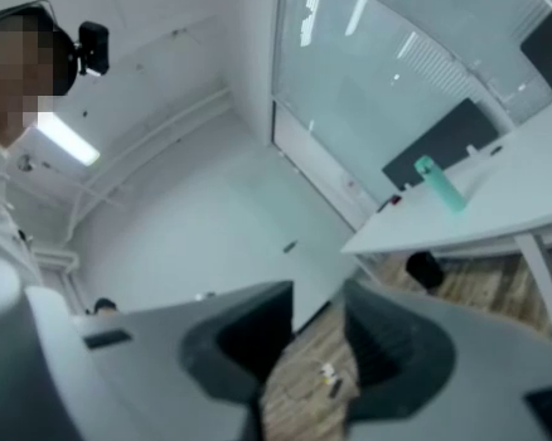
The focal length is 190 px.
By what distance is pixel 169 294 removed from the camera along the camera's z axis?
2.670m

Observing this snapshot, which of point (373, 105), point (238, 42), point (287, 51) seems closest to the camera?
point (373, 105)

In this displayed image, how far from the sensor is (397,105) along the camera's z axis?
0.811 metres

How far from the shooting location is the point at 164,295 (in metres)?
2.669

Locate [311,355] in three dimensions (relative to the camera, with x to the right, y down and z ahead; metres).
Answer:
(0.333, 1.496, 1.874)

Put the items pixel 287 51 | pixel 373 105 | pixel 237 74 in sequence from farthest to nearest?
pixel 237 74 > pixel 287 51 > pixel 373 105

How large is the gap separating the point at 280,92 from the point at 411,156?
58.22 inches

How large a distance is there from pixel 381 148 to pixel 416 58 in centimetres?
66.6

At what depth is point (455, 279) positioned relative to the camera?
42.13 inches

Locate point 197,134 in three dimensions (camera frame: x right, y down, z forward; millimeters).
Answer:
(-1441, -1470, 3087)

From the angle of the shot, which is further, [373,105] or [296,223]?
[296,223]

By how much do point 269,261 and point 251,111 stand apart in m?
2.187

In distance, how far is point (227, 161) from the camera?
2.920 meters

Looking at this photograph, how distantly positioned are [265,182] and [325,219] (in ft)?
3.409

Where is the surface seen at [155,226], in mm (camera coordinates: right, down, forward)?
(-1891, 131, 2846)

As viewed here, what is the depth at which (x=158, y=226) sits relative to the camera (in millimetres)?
2845

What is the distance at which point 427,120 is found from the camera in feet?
2.348

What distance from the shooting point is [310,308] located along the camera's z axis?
2.464 metres

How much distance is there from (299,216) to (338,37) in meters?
2.141

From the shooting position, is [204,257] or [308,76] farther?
[204,257]

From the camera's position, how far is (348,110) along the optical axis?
1.153 m

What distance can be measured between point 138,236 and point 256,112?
2.651 m
